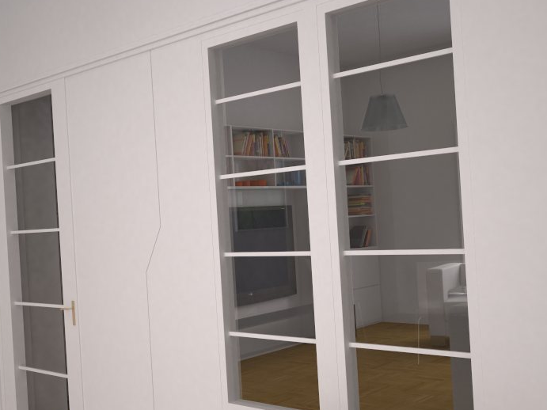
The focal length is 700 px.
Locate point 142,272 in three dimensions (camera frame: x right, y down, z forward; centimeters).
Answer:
(-76, 39, 405)

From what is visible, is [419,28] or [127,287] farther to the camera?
[127,287]

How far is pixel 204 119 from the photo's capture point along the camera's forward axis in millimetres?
3671

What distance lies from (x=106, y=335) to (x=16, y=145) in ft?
6.13

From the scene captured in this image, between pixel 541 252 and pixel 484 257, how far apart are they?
220 mm

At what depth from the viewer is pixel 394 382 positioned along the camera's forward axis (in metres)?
3.00

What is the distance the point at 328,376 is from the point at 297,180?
0.92 meters

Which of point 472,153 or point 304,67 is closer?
point 472,153

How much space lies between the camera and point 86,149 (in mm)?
4381

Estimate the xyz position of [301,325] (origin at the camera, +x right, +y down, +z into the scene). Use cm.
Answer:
(14, 57, 333)

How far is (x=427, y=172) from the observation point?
113 inches

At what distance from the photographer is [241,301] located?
141 inches

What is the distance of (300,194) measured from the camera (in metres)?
3.32

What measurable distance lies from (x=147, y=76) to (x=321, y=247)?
5.00 ft

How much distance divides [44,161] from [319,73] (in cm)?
239

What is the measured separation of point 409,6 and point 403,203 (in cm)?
81

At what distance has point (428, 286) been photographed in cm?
288

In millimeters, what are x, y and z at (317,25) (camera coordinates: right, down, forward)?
(196, -806, 3172)

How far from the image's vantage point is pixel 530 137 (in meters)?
2.55

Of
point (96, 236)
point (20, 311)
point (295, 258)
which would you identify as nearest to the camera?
point (295, 258)

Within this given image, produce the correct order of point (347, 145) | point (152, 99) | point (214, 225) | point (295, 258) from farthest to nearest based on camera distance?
point (152, 99)
point (214, 225)
point (295, 258)
point (347, 145)

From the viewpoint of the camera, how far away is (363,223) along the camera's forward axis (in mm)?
3087

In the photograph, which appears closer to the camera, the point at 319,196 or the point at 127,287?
the point at 319,196
